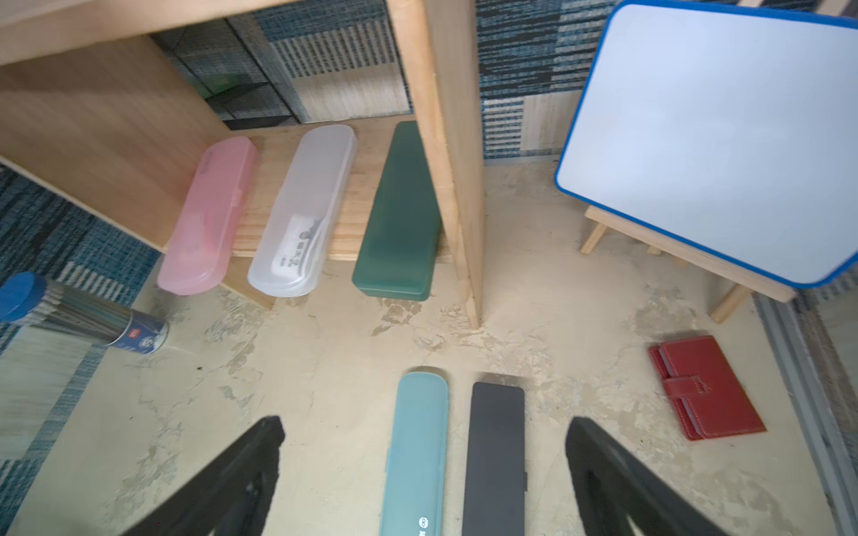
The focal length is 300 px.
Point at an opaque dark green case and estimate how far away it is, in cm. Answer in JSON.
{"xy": [399, 209], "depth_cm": 30.5}
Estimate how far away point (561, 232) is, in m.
0.515
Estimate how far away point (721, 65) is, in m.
0.289
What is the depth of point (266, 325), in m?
0.556
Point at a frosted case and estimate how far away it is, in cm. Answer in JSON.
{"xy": [304, 209], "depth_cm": 34.0}
